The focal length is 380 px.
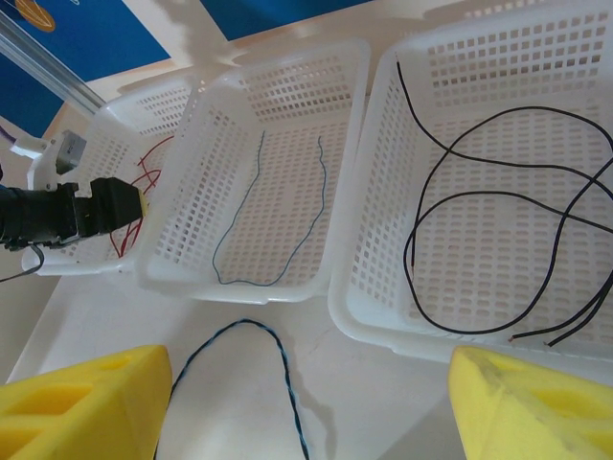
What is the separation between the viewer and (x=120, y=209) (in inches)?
16.67

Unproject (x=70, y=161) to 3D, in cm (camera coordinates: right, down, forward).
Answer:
(-27.1, -7.9, 43.2)

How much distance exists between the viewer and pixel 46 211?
1.259ft

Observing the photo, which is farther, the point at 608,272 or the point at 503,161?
the point at 503,161

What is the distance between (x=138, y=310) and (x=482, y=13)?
60.7 cm

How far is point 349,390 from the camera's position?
15.09 inches

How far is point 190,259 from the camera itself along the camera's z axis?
1.671 feet

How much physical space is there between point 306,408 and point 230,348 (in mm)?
126

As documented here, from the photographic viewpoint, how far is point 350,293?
0.328 metres

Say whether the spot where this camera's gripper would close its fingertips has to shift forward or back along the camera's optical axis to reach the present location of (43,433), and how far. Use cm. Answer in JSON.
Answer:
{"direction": "back", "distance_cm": 3.6}

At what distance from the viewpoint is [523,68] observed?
1.342ft

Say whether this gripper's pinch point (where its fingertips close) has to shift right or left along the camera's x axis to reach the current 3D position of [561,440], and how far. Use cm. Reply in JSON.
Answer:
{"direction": "right", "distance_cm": 3.7}

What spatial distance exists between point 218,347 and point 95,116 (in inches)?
20.38

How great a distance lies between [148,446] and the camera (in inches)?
3.31

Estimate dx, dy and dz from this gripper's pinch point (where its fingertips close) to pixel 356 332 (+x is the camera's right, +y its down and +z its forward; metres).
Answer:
(0.040, 0.047, 0.205)

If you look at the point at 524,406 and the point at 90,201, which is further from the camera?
the point at 90,201

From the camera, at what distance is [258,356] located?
0.446m

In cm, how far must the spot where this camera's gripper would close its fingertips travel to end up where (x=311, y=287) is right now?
24.1

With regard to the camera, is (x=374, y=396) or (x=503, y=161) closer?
(x=374, y=396)

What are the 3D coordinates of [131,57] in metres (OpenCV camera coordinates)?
(-0.302, -0.302, 0.651)

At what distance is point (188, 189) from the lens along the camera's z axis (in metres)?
0.525

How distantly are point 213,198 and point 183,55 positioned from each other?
0.852ft

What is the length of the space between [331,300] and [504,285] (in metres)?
0.173

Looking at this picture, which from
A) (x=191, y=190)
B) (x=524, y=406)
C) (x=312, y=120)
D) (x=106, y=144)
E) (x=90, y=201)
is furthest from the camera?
(x=106, y=144)

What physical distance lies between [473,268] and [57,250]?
0.622m

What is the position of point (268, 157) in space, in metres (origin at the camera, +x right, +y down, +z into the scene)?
(-0.056, -0.113, 0.589)

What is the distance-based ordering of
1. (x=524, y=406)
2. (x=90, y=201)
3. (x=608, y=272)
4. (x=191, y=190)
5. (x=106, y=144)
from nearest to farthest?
1. (x=524, y=406)
2. (x=608, y=272)
3. (x=90, y=201)
4. (x=191, y=190)
5. (x=106, y=144)
